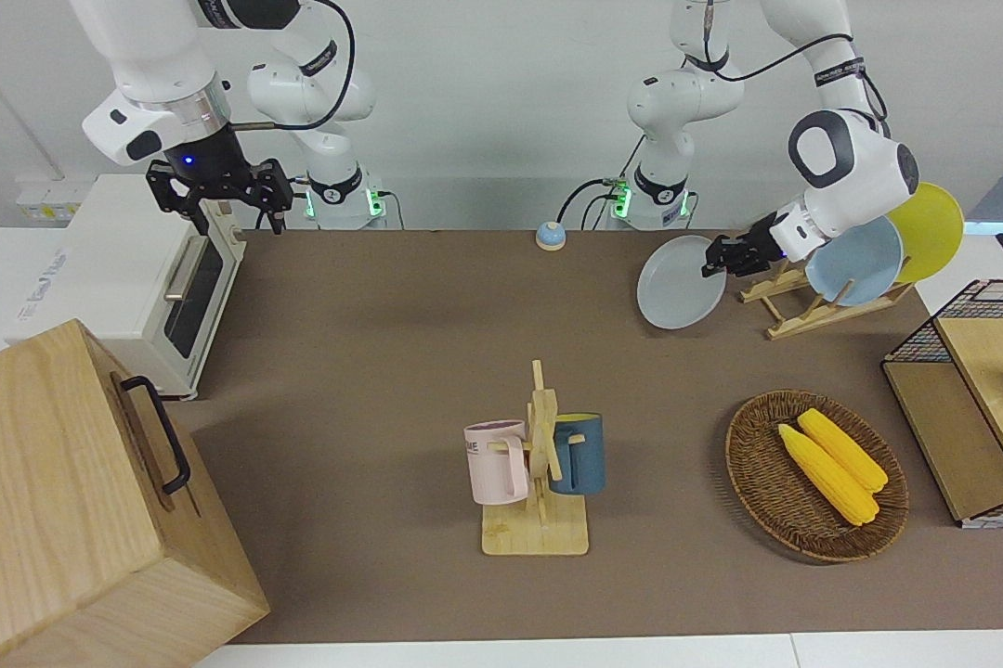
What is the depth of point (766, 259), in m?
0.94
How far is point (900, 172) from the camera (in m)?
0.77
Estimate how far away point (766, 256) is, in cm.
93.8
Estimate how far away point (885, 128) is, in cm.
87.2
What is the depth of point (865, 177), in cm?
79.3
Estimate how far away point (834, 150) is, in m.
0.80
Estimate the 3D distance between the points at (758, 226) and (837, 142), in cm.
17.2
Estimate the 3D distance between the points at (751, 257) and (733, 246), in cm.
4.8
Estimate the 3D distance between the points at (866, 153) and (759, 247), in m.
0.20
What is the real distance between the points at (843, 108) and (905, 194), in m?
0.20
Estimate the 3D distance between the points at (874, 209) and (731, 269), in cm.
25.5
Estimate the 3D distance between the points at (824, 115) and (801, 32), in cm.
14.4
